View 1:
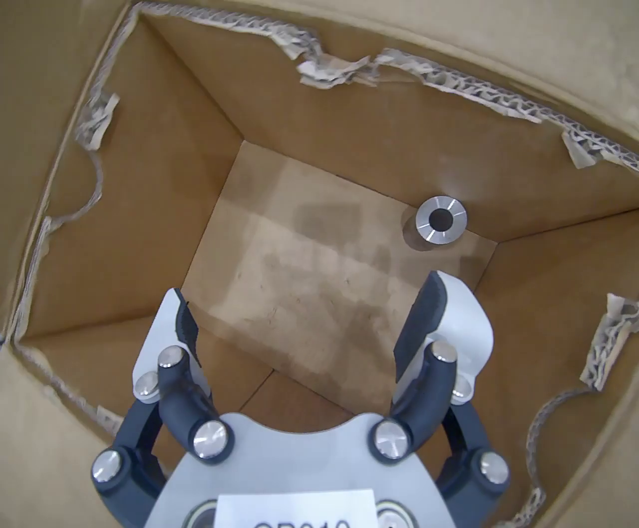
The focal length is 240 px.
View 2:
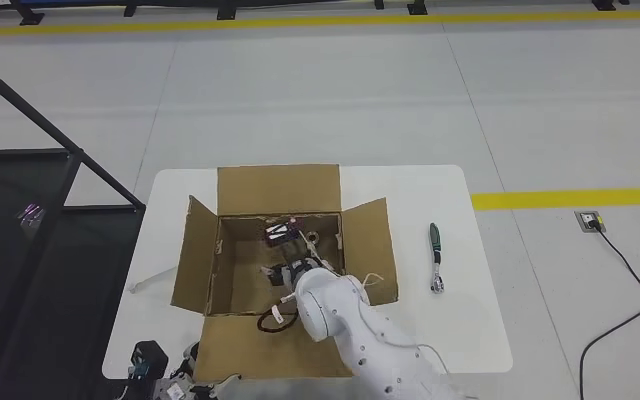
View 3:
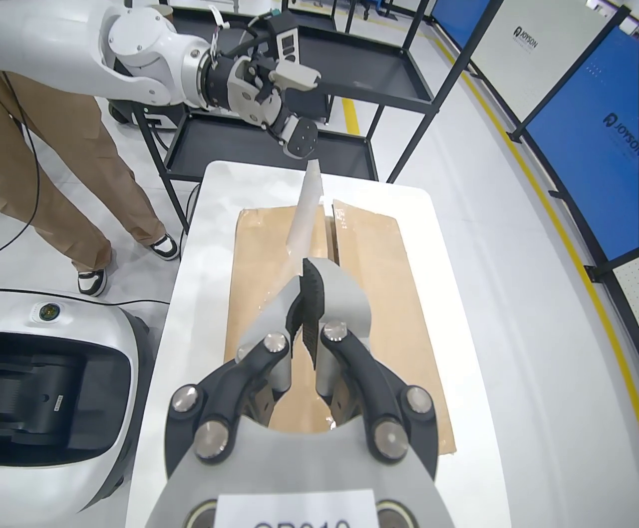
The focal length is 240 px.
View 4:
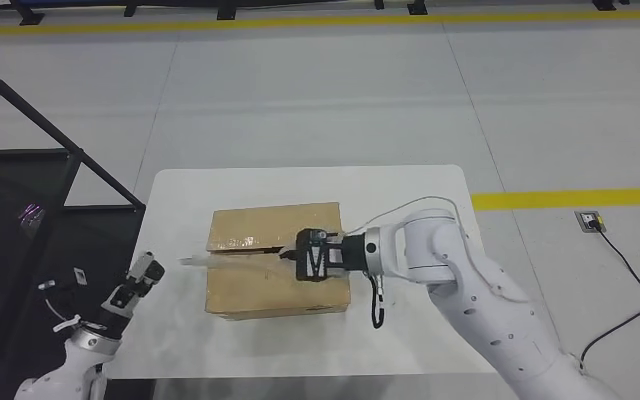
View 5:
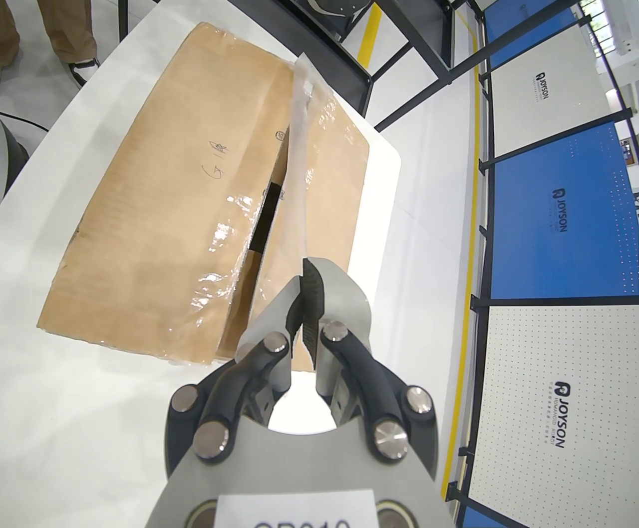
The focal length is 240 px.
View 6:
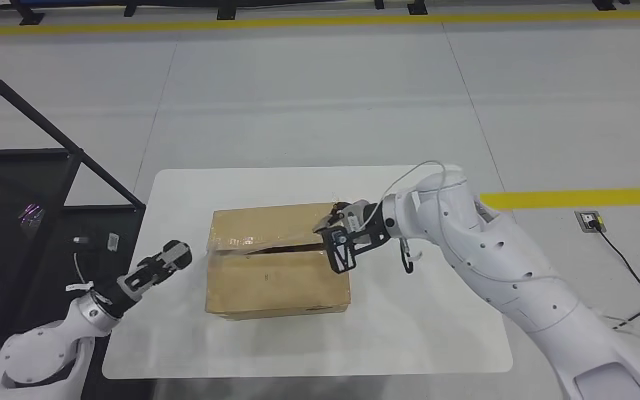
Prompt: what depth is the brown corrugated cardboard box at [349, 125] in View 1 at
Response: 166 mm

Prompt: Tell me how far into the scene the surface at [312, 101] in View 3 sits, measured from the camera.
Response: 1477 mm

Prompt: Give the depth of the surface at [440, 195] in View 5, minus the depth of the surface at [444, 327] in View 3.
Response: 1395 mm

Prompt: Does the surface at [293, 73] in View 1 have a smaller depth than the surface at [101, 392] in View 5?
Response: yep

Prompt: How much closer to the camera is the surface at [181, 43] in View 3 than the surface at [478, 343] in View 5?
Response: 1658 mm

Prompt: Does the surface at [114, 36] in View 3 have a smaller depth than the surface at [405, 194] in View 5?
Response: yep

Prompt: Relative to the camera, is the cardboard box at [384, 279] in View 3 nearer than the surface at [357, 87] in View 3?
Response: yep

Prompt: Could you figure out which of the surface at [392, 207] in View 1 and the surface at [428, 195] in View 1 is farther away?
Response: the surface at [392, 207] in View 1

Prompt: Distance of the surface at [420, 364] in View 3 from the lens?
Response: 279 mm

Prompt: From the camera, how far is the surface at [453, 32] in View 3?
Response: 2490 mm

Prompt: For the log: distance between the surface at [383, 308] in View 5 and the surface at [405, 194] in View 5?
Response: 787 mm

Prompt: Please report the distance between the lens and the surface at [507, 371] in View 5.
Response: 1694 mm

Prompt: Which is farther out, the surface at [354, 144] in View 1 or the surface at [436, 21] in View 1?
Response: the surface at [354, 144] in View 1

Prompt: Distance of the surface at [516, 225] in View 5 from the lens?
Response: 1969 mm

